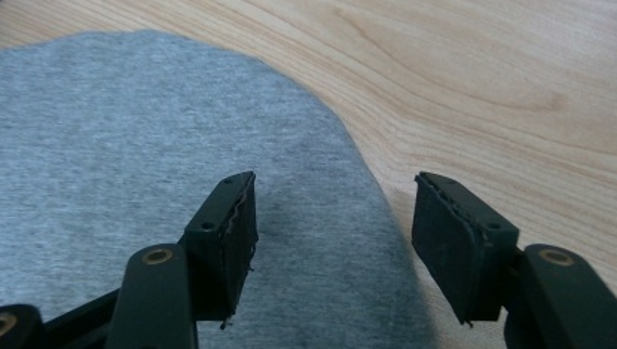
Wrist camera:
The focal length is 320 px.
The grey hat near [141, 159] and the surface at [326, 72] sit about 7.9 centimetres from each other.
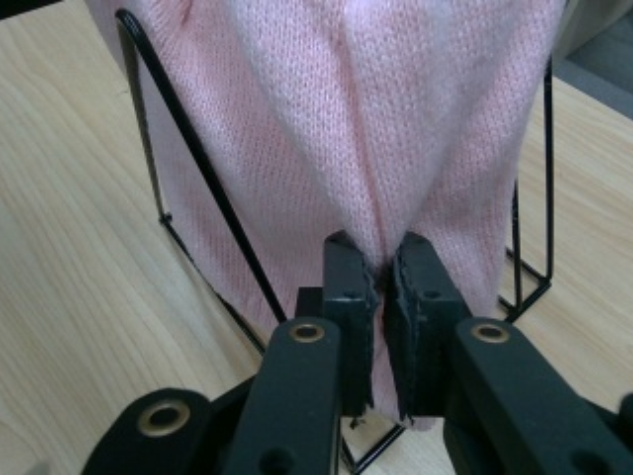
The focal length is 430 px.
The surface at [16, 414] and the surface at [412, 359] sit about 22.8 centimetres from each other.
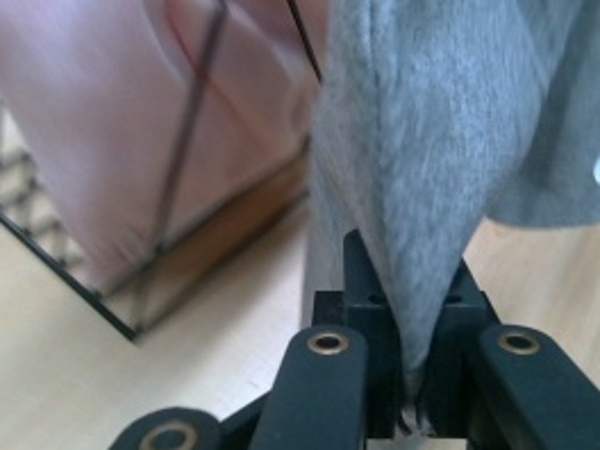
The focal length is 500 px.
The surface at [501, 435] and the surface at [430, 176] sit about 4.3 centimetres from each other.
